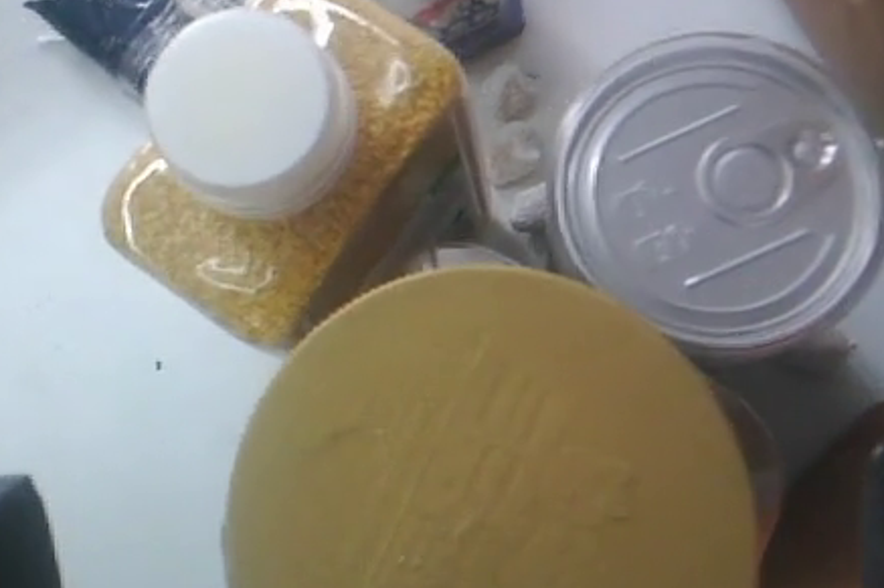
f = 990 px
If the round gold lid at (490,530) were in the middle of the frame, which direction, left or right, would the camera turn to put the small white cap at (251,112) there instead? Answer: left
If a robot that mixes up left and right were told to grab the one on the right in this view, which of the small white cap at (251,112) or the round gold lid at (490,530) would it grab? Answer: the small white cap
